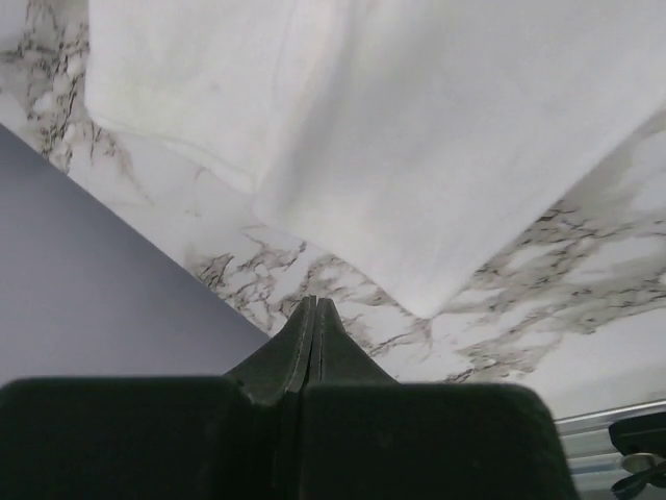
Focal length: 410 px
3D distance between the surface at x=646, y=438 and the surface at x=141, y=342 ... 33.0 cm.
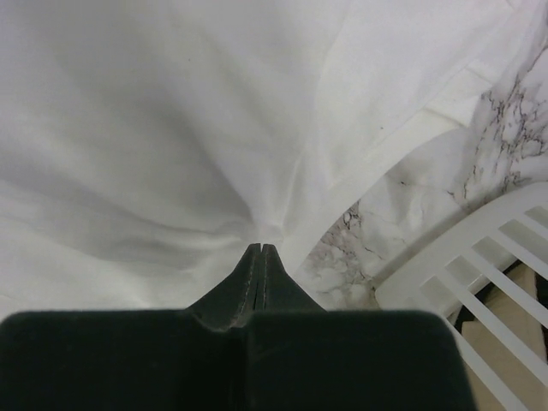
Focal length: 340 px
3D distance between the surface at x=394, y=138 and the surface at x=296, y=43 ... 7.3 cm.
